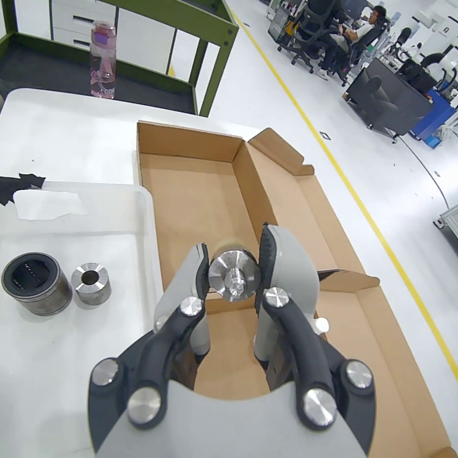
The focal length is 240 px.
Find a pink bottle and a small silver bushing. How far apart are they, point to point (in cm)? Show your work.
Pink bottle: at (102, 65), depth ~ 68.7 cm
Small silver bushing: at (90, 285), depth ~ 28.4 cm
Offset across the image ~ 65.0 cm
Depth offset = 68.7 - 28.4 = 40.3 cm
Distance = sqrt(offset across the image**2 + depth offset**2) = sqrt(65.0**2 + 40.3**2) = 76.5 cm
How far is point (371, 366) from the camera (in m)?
0.391
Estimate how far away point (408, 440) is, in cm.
36.6
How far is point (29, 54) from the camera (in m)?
0.711
